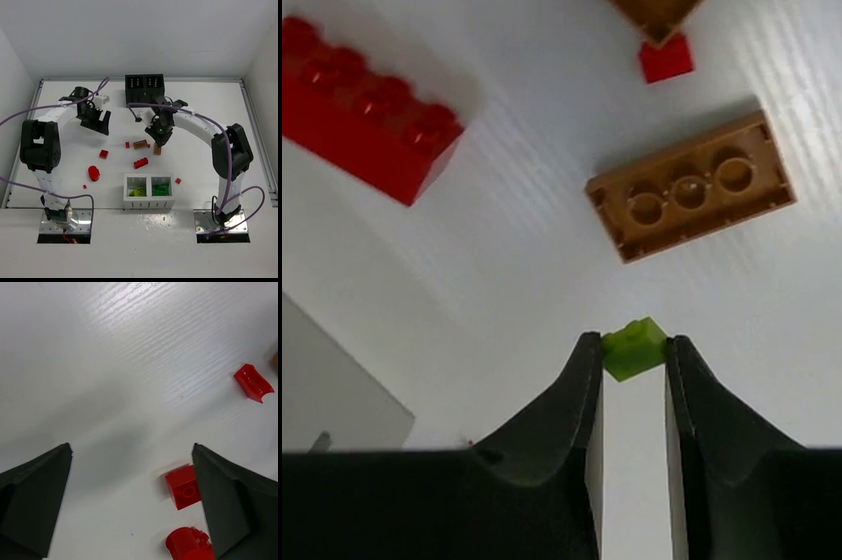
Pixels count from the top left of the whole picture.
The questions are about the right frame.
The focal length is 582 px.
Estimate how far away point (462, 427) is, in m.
0.275
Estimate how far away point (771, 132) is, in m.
0.185
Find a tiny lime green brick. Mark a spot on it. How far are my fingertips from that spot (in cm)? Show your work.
Where the fingertips would meet: at (637, 344), depth ≈ 14.9 cm
Tiny lime green brick: at (635, 346), depth ≈ 14.4 cm
Ahead = object depth − fingertip depth = 14.4 − 14.9 = -0.5 cm
Right of the fingertips ≈ 0.0 cm
Down from the fingertips ≈ 0.0 cm
Straight-line distance = √(ahead² + right² + down²) = √((-0.5)² + 0.0² + 0.0²) = 0.5 cm
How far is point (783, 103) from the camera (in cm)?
18.7
